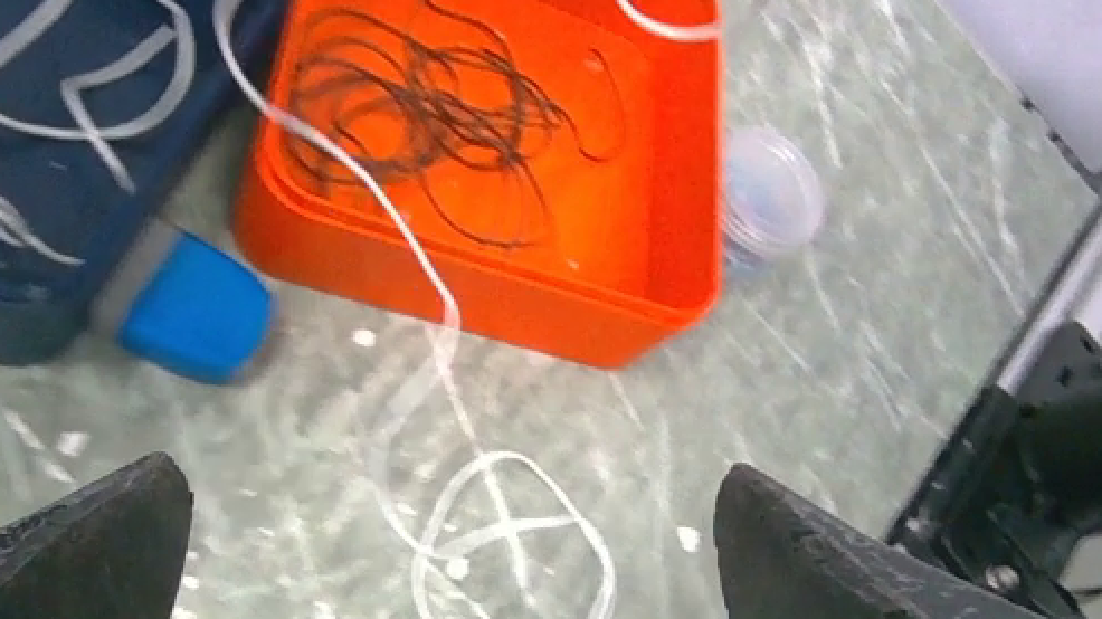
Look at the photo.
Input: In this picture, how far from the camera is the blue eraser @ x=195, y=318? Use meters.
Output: roughly 0.328 m
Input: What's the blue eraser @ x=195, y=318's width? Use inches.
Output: roughly 1.9 in
